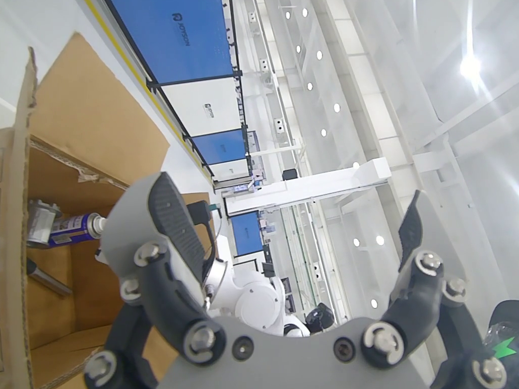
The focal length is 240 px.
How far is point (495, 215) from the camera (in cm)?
389.2
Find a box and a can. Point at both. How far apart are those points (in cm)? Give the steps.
Box: at (81, 139), depth: about 28.2 cm
Can: at (88, 226), depth: about 36.8 cm
Offset in the image plane: about 14.1 cm
Depth offset = 36.8 - 28.2 = 8.6 cm
Total distance = sqrt(offset in the image plane^2 + depth offset^2) = sqrt(14.1^2 + 8.6^2) = 16.5 cm
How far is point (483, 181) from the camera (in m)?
3.994
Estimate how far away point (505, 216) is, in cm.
374.8
